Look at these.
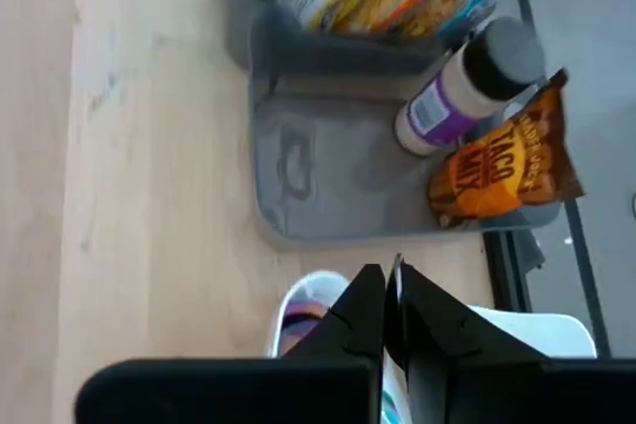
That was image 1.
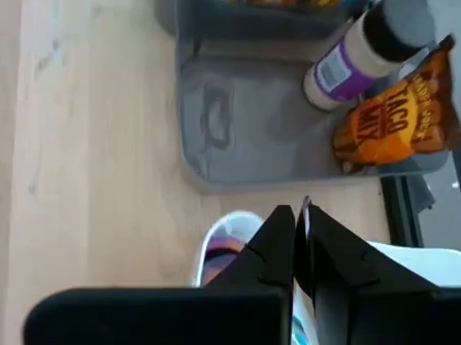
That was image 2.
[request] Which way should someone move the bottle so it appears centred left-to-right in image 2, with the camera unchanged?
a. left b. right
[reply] a.
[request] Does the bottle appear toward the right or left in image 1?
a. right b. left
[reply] a.
